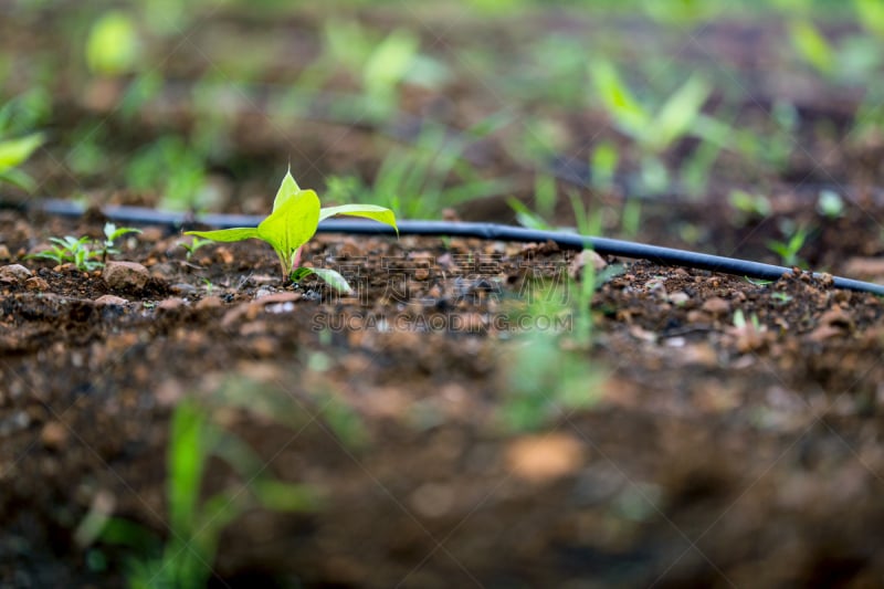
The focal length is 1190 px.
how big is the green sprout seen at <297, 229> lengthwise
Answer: 155 mm.
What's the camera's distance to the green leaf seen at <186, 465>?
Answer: 702 mm.
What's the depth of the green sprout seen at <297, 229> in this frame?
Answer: 882 mm.
